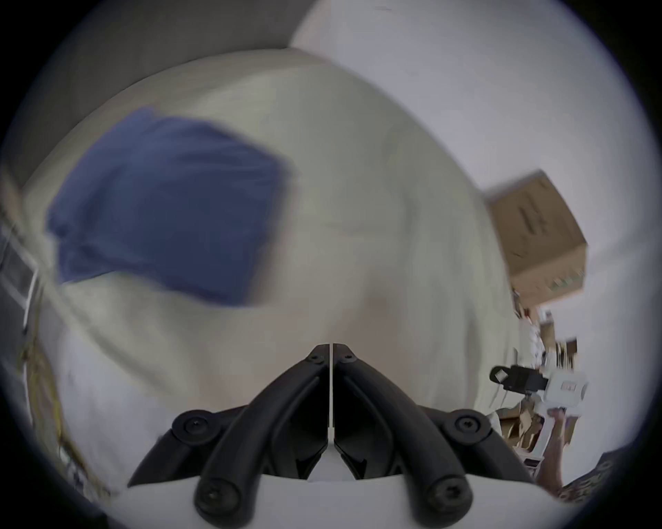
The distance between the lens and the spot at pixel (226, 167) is 16.4 centimetres.
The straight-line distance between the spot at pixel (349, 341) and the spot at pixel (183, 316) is 14.6 centimetres.
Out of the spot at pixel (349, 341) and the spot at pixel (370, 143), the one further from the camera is the spot at pixel (370, 143).
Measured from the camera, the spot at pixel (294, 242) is 18.1 centimetres away.
